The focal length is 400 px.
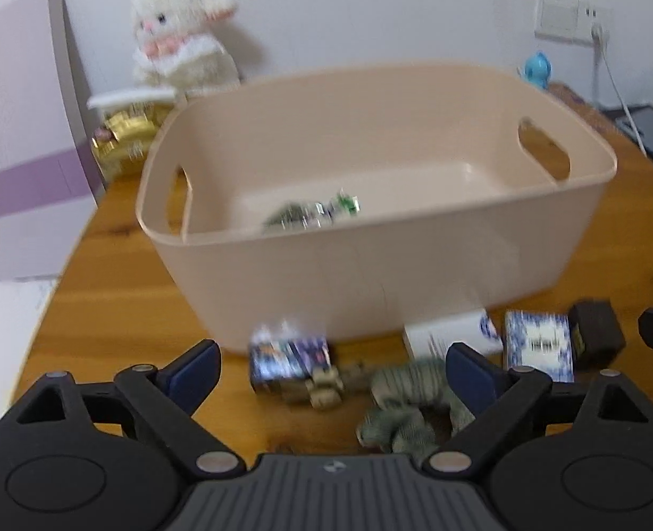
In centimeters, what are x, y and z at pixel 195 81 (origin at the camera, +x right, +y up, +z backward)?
(-16.8, 23.2, -44.7)

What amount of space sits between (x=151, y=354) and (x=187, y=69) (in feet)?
1.16

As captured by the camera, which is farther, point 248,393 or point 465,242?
point 248,393

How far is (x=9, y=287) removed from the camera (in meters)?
0.67

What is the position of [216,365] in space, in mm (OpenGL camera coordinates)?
(-39, -36, -134)

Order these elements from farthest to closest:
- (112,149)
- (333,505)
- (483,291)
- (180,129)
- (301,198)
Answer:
(112,149), (301,198), (180,129), (483,291), (333,505)

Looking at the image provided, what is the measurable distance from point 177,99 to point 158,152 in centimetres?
20.1

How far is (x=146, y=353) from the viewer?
26.5 centimetres

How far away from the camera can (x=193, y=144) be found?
30.3 cm

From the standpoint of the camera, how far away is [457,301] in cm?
23.5

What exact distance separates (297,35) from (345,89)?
29.6cm

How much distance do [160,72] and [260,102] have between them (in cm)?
22.0

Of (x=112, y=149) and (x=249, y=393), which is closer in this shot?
(x=249, y=393)

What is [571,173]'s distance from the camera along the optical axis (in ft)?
0.80

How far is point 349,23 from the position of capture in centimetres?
52.1

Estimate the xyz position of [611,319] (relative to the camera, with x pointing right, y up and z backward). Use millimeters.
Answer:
(188, -38, -213)

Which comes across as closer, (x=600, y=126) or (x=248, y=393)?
(x=248, y=393)

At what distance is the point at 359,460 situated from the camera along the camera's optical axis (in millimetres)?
62

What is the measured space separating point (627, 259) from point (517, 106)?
0.17 m

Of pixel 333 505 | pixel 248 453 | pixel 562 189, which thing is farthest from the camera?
pixel 248 453

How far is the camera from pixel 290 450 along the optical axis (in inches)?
8.36

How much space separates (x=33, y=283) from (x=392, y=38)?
2.727 feet

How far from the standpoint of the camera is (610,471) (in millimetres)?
48
